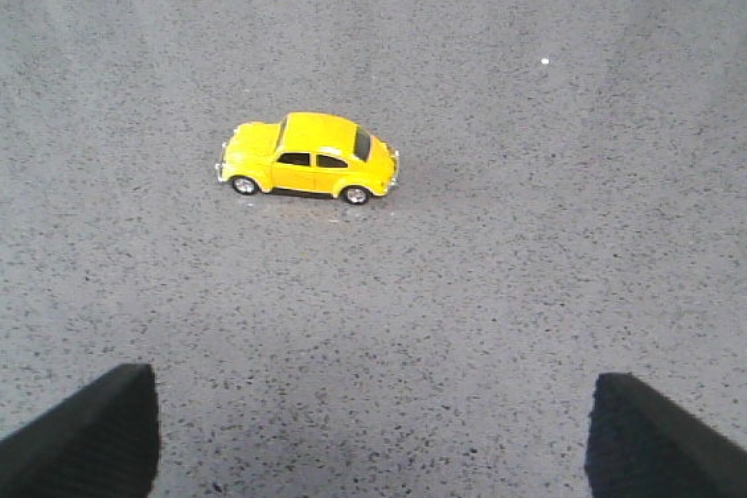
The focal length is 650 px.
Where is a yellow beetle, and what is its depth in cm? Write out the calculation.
Position in the image: (315, 151)
Edges: (224, 149), (396, 163)
Size in the image = sqrt((396 - 224)**2 + (163 - 149)**2) = 173 px
Real size ~ 10.6 cm
Distance = focal length * real size / size in the image = 650 * 10.6 / 173 = 39.8 cm
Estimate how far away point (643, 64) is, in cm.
50.2
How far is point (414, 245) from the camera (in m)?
0.386
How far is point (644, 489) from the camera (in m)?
0.092
